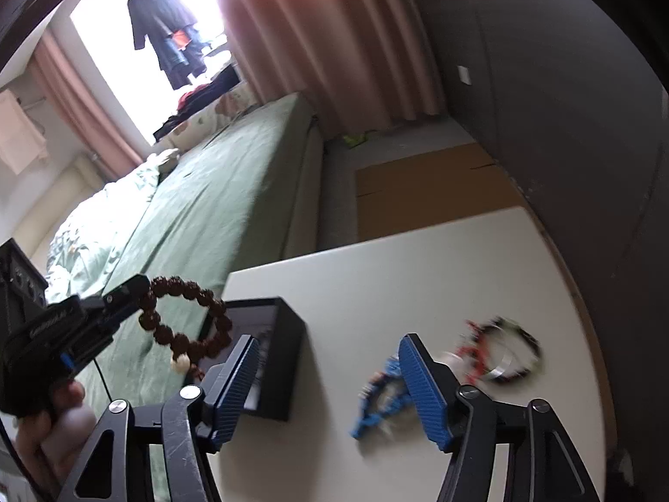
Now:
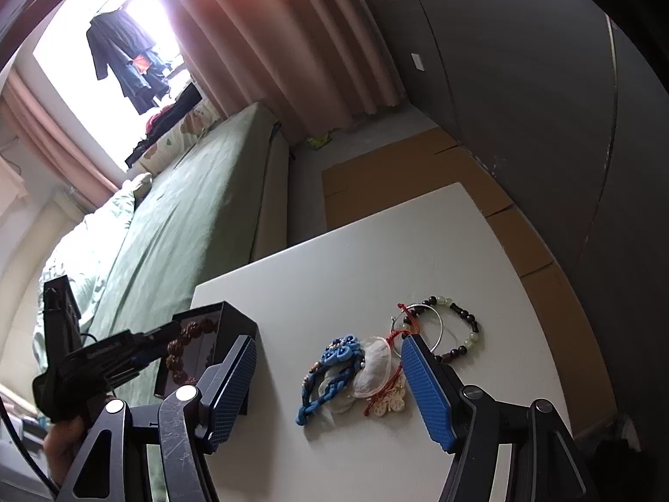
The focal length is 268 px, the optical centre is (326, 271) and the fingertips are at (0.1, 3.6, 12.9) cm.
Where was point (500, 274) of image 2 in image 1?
[558, 302]
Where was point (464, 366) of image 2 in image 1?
[524, 387]
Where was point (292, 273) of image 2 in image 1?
[348, 273]
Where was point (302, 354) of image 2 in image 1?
[359, 362]
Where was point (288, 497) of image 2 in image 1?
out of view
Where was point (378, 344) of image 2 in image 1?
[448, 360]
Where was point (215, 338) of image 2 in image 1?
[269, 336]
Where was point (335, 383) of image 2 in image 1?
[400, 397]
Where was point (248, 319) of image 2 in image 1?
[298, 318]
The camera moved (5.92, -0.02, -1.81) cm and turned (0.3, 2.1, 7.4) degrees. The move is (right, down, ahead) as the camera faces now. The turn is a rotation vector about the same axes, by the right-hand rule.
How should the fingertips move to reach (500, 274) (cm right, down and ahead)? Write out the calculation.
Match in image 1: (558, 302)
Lens distortion: too large to triangulate
Depth by eye ≈ 20.7 cm
Right of the camera ≈ 15.8 cm
Down from the camera ≈ 0.3 cm
Offset = (right, down, depth) − fingertips = (15.8, 0.3, 20.7) − (0.1, 3.6, 12.9) = (15.7, -3.3, 7.8) cm
Would the fingertips close on that exact spot? no
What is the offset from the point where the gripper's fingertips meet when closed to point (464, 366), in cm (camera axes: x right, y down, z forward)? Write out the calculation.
Match in image 1: (524, 387)
Lens distortion: too large to triangulate
Depth by eye ≈ 18.4 cm
Right of the camera ≈ 11.0 cm
Down from the camera ≈ 7.6 cm
Offset = (right, down, depth) − fingertips = (11.0, 7.6, 18.4) − (0.1, 3.6, 12.9) = (10.9, 4.0, 5.5) cm
Would the fingertips close on that exact spot? no
